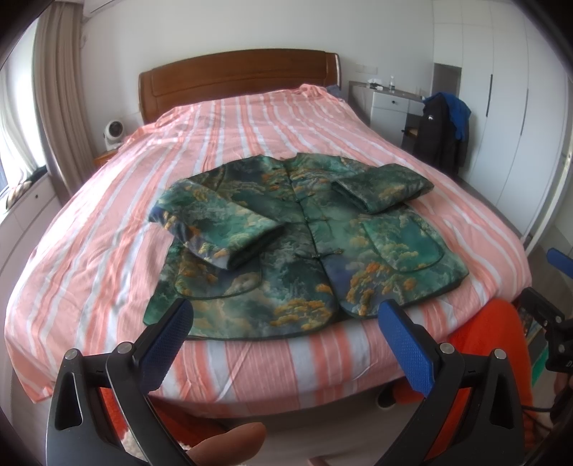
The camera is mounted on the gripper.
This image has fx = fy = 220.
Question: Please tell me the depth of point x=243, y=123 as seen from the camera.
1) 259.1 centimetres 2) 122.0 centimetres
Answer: 2

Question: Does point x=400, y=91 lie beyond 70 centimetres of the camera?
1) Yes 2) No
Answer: 1

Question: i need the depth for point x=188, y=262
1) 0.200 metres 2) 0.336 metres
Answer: 2

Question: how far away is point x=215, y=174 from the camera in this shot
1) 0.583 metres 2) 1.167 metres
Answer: 1

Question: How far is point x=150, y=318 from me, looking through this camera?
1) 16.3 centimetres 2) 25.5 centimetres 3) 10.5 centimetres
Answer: 2

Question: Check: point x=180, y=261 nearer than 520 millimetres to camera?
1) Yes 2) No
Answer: 1

